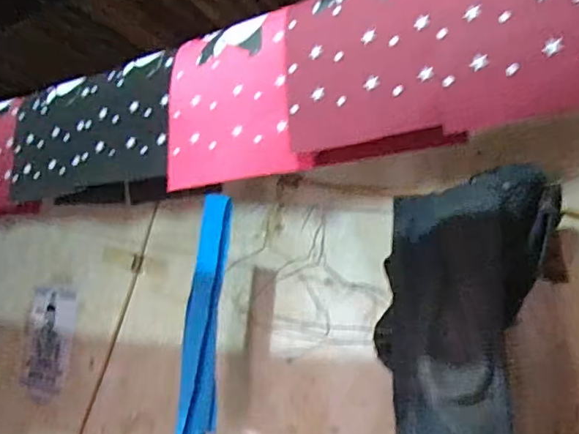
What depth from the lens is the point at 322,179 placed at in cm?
108.2

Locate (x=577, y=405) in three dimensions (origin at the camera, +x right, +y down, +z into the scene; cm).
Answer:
(44.5, 29.0, 78.7)

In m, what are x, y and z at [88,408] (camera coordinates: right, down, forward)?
(-0.515, 0.489, 1.350)

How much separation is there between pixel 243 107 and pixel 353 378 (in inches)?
25.58

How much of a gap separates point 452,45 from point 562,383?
2.074ft

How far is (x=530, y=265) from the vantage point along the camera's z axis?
67.2 cm

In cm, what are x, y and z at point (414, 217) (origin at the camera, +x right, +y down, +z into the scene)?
(17.4, 0.1, 71.2)

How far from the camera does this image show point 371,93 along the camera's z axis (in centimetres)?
44.6

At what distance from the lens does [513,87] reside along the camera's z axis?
384mm

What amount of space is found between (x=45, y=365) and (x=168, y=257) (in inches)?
19.26

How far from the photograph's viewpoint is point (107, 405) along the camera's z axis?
1.33 metres

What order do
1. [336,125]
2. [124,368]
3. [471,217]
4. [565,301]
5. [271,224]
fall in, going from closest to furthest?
1. [336,125]
2. [471,217]
3. [565,301]
4. [271,224]
5. [124,368]

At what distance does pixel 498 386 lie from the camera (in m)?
0.57

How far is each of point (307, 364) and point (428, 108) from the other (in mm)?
727

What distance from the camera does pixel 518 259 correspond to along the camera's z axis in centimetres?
65.5

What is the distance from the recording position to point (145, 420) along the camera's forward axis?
48.05 inches

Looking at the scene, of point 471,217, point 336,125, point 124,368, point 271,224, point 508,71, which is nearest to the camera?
point 508,71

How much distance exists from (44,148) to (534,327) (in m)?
0.77

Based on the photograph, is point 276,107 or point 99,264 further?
point 99,264

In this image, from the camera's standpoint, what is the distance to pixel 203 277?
3.108ft

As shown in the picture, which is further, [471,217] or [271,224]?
[271,224]

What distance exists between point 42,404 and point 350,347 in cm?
94.8

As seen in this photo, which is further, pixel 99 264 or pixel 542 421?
pixel 99 264
